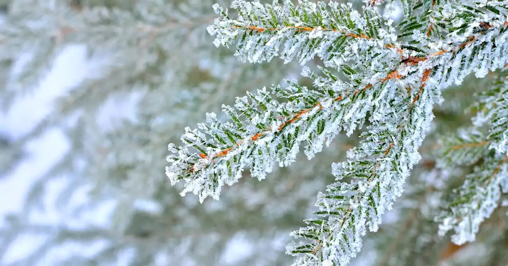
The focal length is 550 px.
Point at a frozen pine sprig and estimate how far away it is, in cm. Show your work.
Location: (265, 133)
Edge pixels: (166, 173), (373, 90)
Size in the image = √((373 − 166)² + (173 − 90)²) = 223 px
True size ≈ 11.0 cm
Distance from the camera = focal length × true size ÷ size in the image = 550 × 11.0 ÷ 223 = 27.1 cm
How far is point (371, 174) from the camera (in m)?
0.280
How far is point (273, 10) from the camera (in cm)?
28.3
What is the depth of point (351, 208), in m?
0.278
